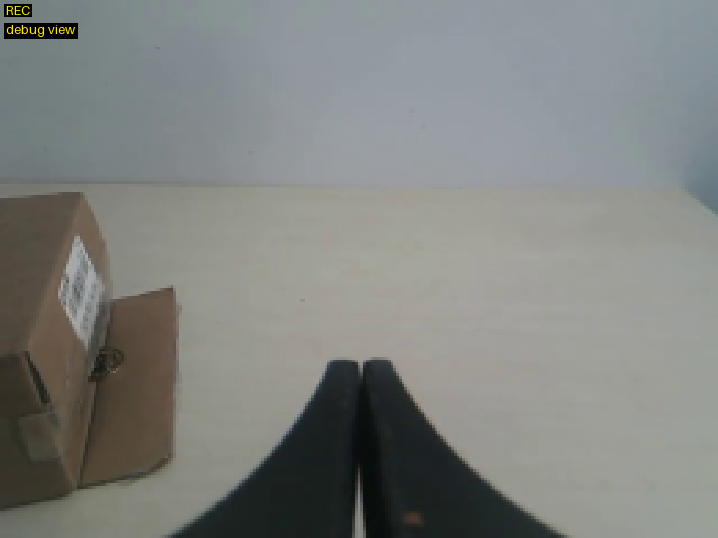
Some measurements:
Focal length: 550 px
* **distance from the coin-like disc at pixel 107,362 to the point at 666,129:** 65.1 centimetres.
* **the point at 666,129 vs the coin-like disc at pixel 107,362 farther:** The point at 666,129.
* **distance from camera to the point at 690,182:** 70.7 centimetres.
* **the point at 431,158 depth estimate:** 68.4 centimetres.
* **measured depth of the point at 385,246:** 57.9 centimetres.
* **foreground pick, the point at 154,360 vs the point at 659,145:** The point at 154,360.
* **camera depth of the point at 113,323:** 45.6 centimetres.
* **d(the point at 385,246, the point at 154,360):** 25.8 centimetres.
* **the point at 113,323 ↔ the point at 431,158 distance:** 40.7 centimetres.
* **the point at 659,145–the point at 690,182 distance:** 7.5 centimetres.
